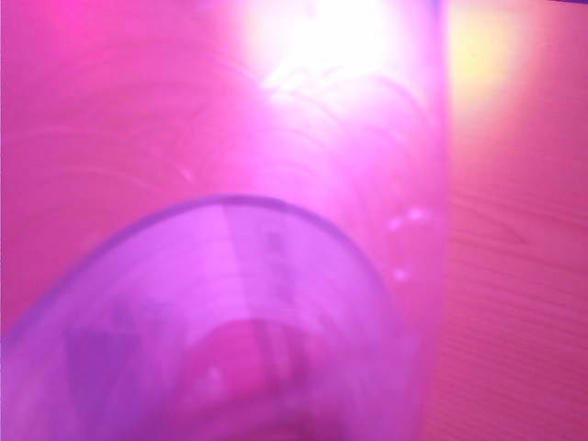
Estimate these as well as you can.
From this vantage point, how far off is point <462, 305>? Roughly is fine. Approximately 22 centimeters
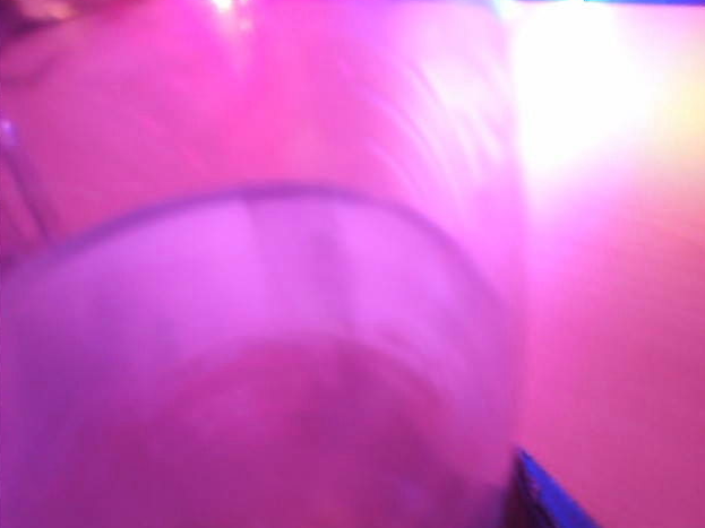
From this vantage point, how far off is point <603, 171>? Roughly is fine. Approximately 31 centimeters
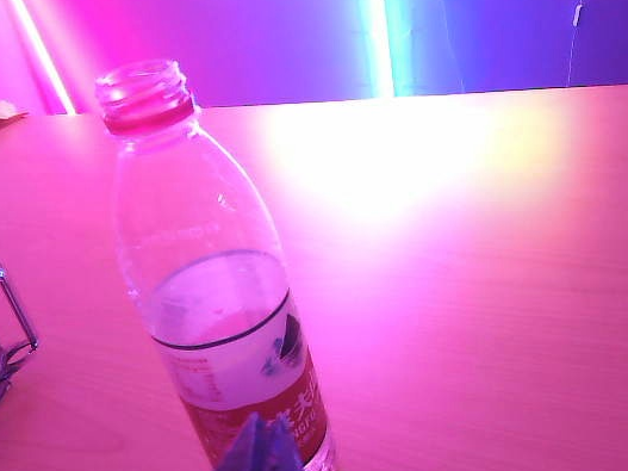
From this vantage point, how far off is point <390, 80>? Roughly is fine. Approximately 208 centimeters
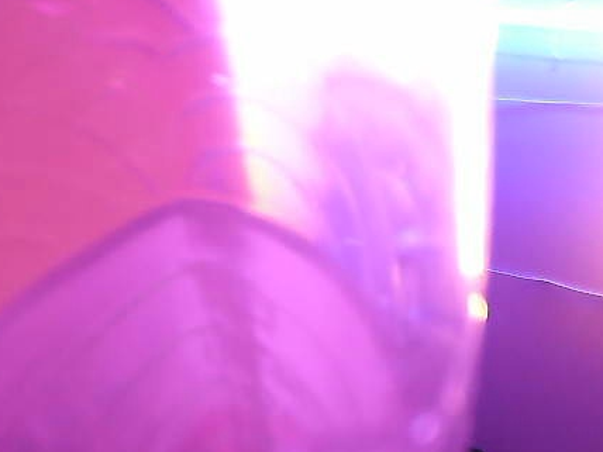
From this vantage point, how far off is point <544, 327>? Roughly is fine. Approximately 163 centimeters
